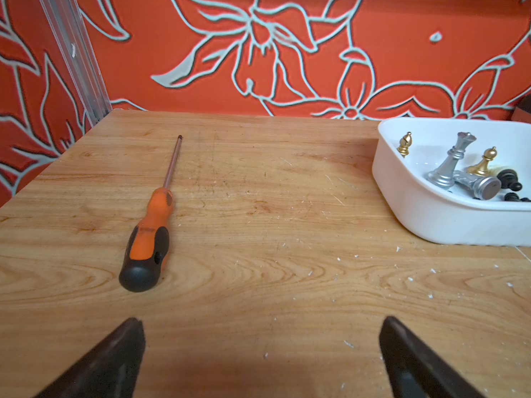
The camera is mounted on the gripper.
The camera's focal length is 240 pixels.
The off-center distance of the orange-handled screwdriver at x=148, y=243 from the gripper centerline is 91 mm to the left.
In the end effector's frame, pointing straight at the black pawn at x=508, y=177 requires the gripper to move down.
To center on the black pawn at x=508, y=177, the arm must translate right.
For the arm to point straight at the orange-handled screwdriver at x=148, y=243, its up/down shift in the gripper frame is 35 mm down.
